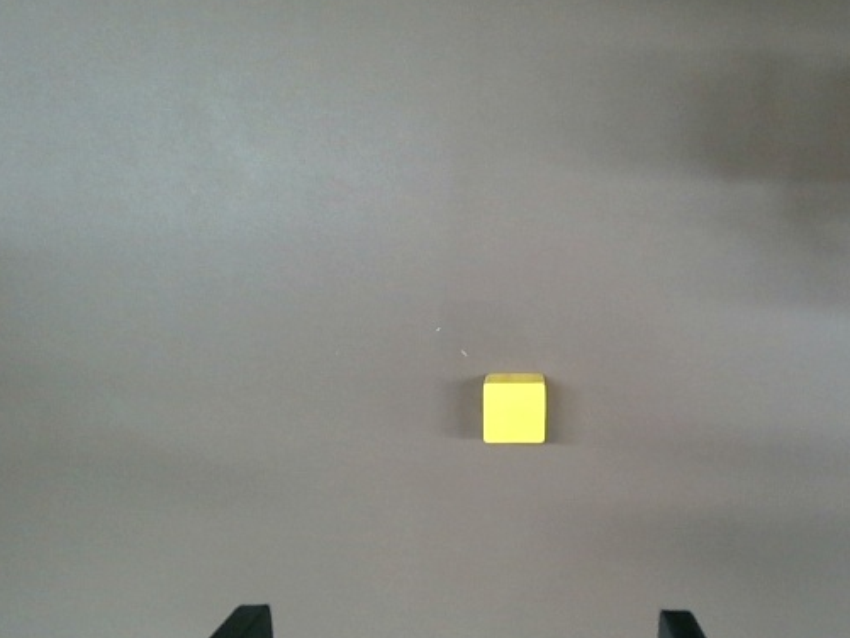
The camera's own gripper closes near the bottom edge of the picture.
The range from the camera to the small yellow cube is 517 mm.
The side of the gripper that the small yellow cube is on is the right.
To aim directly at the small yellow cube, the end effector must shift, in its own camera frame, up.
